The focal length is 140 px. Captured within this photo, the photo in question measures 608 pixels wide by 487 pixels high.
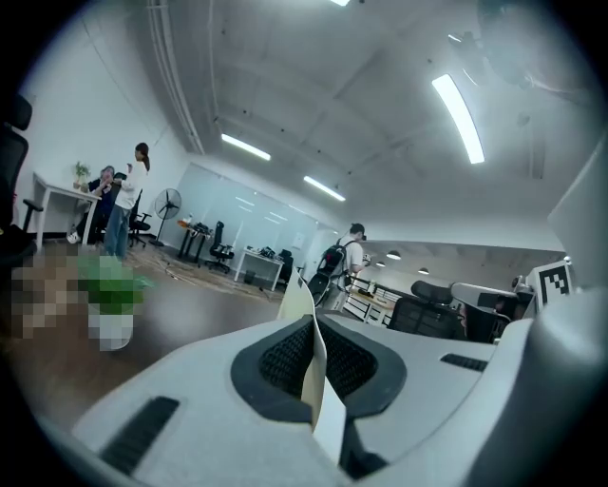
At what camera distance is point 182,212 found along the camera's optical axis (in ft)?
10.090

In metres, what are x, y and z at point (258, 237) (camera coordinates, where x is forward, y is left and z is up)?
(3.972, 1.432, 0.195)

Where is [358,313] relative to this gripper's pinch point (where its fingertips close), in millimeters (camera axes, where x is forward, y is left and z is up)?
(3369, -1301, -1780)

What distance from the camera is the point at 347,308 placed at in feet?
12.347

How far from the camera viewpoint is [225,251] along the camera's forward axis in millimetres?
3203

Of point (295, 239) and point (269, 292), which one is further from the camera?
point (295, 239)

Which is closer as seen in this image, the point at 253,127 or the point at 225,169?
the point at 253,127

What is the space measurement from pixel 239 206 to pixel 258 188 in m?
0.761

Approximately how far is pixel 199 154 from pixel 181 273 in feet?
11.134

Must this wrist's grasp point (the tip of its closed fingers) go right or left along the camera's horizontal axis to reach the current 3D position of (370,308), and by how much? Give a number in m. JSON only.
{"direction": "right", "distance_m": 1.416}

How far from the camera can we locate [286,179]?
165.77 inches

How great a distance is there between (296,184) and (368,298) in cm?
378.7

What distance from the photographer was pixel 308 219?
4.575m

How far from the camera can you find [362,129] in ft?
7.668

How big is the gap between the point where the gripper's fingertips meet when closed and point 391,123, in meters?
3.249

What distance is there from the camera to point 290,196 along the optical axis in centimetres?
429.6

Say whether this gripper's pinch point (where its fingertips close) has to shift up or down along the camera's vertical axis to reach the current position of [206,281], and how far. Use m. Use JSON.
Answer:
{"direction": "down", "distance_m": 0.621}

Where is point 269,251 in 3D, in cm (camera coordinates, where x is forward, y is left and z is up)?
(321.8, 90.8, -17.1)

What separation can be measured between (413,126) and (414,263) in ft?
19.824

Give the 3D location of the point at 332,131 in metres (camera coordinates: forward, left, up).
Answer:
(2.648, -0.521, 2.454)

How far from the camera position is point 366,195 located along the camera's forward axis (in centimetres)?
431.5

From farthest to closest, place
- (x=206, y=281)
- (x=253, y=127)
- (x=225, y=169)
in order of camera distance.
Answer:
(x=225, y=169)
(x=253, y=127)
(x=206, y=281)

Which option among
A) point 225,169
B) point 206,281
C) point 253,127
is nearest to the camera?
point 206,281

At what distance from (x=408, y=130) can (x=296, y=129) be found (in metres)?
2.391

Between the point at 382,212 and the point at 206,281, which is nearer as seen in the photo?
the point at 206,281

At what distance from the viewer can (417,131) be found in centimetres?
177.9

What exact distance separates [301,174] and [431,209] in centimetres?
377.4
